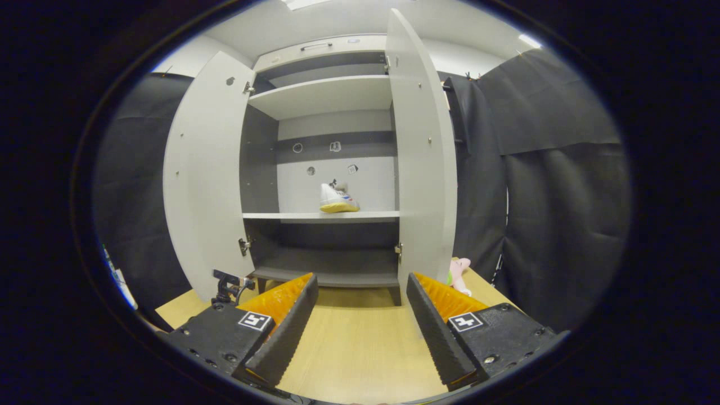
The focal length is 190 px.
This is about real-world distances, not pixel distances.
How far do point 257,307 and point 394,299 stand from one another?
0.485 meters

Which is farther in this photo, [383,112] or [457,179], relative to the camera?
[457,179]

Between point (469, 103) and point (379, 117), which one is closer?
point (379, 117)

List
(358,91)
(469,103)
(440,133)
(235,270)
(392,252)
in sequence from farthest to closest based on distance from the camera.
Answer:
(469,103), (392,252), (358,91), (235,270), (440,133)

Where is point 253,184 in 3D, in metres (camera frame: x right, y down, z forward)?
(-0.371, -0.086, 0.535)

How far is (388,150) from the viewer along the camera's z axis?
26.14 inches

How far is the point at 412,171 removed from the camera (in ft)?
0.953

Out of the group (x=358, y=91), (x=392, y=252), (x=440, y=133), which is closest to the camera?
(x=440, y=133)

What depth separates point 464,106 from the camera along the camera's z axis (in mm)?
828

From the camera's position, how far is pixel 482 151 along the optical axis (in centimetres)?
84.6

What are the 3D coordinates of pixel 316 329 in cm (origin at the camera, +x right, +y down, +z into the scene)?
(-12.0, 37.1, 36.1)

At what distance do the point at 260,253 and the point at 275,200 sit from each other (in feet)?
0.868

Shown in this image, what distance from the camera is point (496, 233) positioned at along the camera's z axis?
888 mm

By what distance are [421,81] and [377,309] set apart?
2.000ft

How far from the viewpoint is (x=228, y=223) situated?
39.3cm

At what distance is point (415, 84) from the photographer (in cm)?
20.3

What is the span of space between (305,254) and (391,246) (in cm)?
33.4

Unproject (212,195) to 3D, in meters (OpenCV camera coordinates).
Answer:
(-0.376, -0.033, 0.335)

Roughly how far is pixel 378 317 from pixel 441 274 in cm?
36.1

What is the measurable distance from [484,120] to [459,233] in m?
0.833

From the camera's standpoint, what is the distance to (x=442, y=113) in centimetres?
15.6

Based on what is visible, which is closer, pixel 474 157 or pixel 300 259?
pixel 300 259

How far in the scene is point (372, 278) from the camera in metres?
0.452
